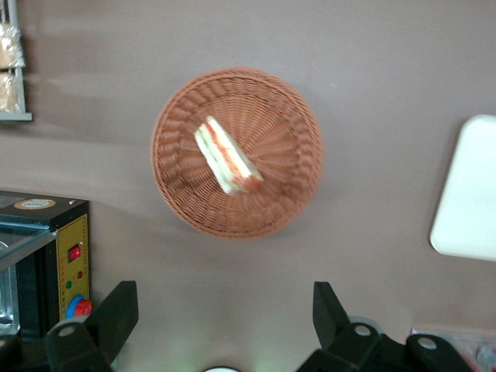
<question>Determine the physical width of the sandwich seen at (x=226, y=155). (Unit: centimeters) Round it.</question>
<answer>6 centimeters</answer>
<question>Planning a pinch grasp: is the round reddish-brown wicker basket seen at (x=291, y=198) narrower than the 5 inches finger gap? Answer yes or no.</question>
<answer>no</answer>
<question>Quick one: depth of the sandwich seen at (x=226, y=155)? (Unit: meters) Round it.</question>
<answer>0.47 meters</answer>
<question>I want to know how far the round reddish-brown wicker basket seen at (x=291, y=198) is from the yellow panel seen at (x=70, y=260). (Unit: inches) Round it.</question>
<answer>16 inches</answer>
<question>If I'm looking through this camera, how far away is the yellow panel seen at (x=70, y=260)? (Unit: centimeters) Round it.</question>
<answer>54 centimeters</answer>
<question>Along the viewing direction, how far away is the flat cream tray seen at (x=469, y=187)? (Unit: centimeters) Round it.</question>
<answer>57 centimeters</answer>
